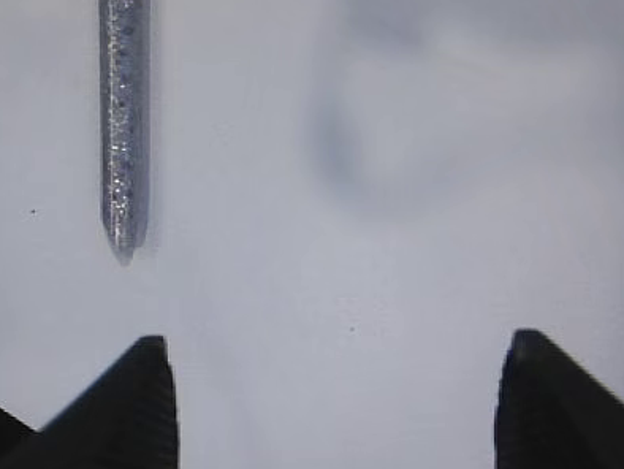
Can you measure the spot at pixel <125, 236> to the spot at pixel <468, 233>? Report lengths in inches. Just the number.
4.8
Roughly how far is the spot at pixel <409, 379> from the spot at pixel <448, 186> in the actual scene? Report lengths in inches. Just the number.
2.9
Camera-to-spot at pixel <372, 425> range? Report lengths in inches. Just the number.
11.6
